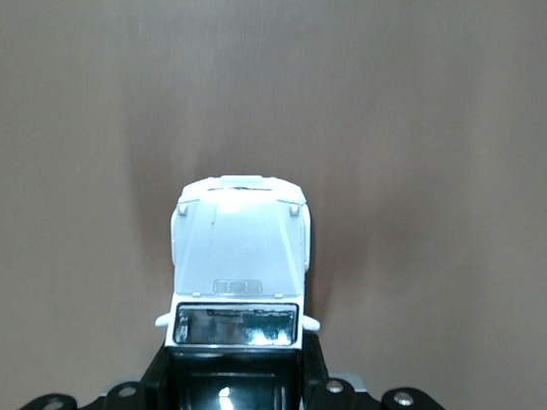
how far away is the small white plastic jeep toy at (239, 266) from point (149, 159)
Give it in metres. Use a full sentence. Taking depth into account, point (149, 159) and the small white plastic jeep toy at (239, 266) are 0.065 meters apart.
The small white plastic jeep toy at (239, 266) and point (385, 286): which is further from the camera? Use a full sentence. Between the small white plastic jeep toy at (239, 266) and point (385, 286), the greater distance from the camera belongs to point (385, 286).
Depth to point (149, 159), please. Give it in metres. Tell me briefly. From the lens, point (149, 159) is about 0.159 meters away.
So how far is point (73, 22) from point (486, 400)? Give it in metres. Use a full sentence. Measured point to point, point (73, 22) and point (486, 400) are 0.242 meters apart.
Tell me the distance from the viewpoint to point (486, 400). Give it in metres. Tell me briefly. The camera sees point (486, 400) at a depth of 0.173 meters.
